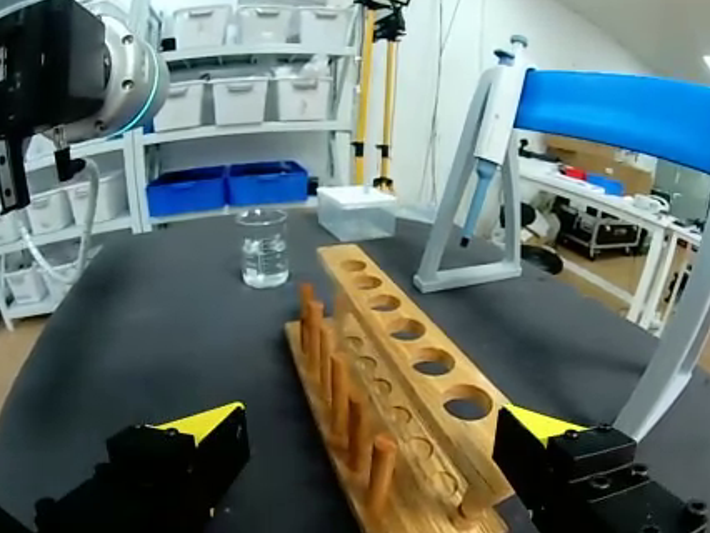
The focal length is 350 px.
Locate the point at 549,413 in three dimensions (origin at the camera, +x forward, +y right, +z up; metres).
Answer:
(0.224, 0.149, -0.113)

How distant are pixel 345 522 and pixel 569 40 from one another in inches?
163.14

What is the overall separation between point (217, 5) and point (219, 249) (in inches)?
60.13

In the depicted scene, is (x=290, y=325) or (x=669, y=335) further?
(x=290, y=325)

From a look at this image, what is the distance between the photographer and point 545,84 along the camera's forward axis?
26.9cm

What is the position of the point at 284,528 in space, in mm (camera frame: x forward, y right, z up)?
(150, -41, -142)

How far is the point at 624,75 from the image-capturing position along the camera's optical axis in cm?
18.9

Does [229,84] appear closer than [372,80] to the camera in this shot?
Yes

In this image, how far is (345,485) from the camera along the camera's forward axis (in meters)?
0.17

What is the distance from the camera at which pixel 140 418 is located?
0.21m

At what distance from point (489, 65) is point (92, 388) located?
3.16 metres

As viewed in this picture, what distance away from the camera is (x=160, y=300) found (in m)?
0.38

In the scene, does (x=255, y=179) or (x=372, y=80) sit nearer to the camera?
(x=255, y=179)

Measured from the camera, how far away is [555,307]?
14.95 inches

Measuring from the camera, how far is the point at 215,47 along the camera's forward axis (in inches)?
54.43

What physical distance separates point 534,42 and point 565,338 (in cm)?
341.1

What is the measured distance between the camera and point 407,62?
2243 mm
